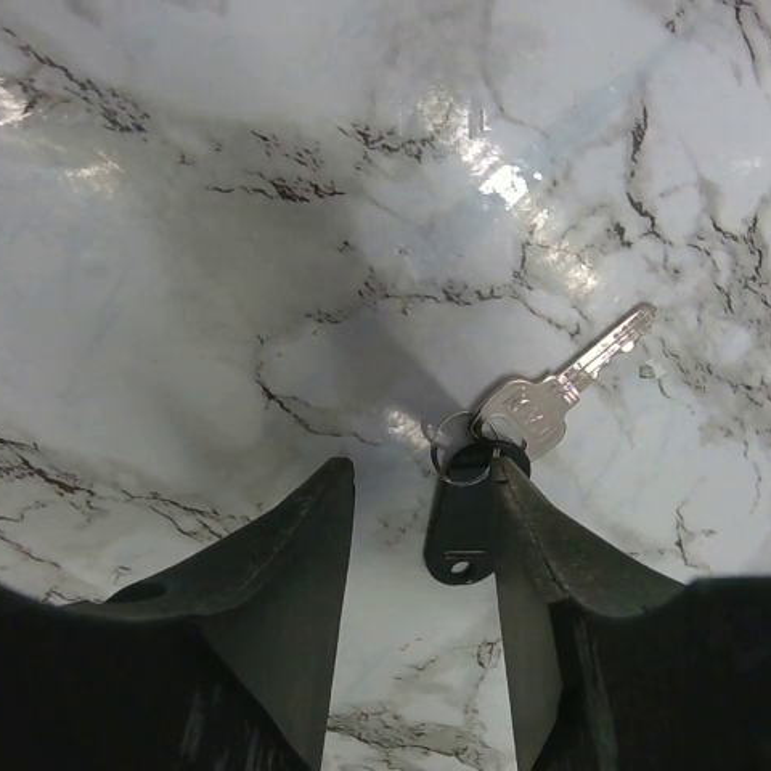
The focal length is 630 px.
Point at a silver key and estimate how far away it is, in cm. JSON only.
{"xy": [530, 408], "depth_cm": 15.7}
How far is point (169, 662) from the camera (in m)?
0.05
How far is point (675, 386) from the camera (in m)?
0.16
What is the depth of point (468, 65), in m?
0.12
